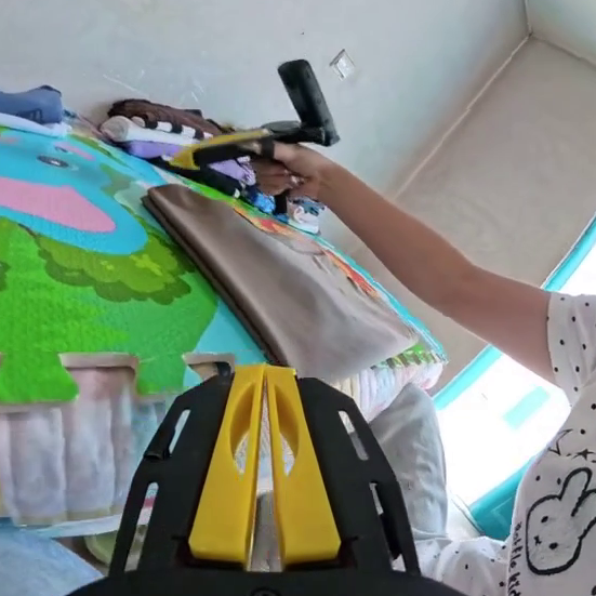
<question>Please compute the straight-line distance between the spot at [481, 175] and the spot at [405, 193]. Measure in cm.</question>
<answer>roughly 64.0 cm</answer>
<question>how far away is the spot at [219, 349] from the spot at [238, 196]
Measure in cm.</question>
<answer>It's about 91.5 cm.</answer>
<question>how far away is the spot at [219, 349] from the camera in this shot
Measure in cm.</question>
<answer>Depth: 26.0 cm.</answer>
